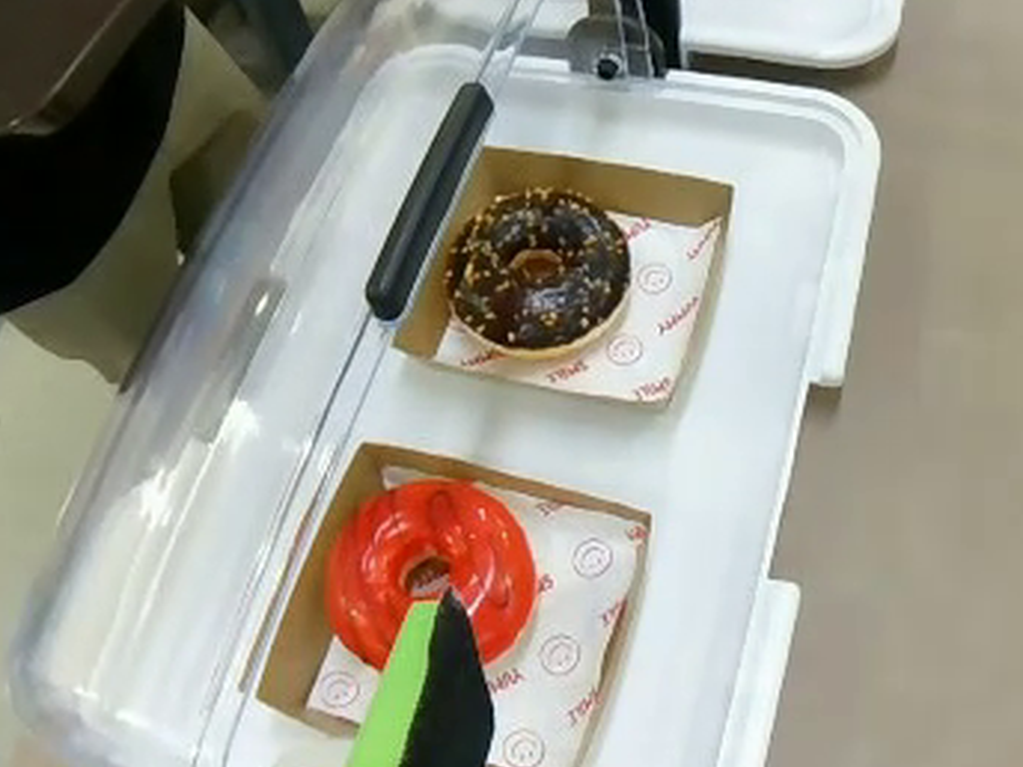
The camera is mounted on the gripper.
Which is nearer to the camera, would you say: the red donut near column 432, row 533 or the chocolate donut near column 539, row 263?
red donut
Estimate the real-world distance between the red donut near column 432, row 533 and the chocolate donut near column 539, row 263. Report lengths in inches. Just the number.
5.9
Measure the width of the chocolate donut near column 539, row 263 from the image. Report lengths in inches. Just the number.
3.6
